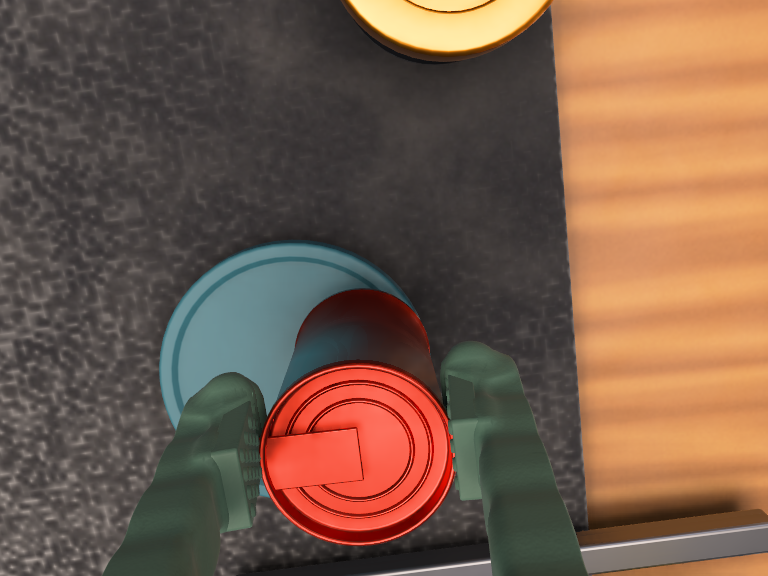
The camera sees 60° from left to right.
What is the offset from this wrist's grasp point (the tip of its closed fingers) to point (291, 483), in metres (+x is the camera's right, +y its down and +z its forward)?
(-0.015, 0.017, -0.008)

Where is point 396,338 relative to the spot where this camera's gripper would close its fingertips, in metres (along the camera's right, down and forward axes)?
(0.011, -0.016, 0.014)

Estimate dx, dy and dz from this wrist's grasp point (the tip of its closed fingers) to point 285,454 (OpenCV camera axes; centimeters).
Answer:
(-1.6, 1.0, -1.0)

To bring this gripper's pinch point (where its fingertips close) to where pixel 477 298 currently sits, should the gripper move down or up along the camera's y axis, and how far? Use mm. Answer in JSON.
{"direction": "up", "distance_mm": 26}

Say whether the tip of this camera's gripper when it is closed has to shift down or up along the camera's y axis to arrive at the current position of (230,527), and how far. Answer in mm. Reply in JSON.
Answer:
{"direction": "down", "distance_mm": 19}

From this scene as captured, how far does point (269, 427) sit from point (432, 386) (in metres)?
0.041

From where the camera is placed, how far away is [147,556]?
0.103 m

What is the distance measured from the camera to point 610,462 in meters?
0.284

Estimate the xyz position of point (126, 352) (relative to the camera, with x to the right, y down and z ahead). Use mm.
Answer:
(-101, 25, 262)

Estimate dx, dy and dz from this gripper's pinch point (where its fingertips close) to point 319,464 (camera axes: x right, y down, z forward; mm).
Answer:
(-8, 12, -9)

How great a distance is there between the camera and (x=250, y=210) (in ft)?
0.821

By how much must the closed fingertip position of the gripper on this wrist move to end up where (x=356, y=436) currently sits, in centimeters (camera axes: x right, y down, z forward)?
(0.1, 0.5, -1.0)

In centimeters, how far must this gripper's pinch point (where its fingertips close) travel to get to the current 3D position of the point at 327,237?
9.7

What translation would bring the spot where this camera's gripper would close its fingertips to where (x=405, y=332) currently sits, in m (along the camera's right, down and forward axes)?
(0.014, -0.017, 0.026)

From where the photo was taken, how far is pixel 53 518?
0.909ft

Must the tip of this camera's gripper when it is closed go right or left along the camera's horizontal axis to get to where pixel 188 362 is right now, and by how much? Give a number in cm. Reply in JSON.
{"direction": "left", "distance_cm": 6.7}

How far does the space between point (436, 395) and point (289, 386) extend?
0.114 ft

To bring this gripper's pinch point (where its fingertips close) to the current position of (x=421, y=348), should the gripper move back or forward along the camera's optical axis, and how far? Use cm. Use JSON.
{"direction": "forward", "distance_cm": 2.5}

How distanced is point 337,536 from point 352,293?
0.284 ft

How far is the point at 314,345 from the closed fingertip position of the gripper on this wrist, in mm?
22
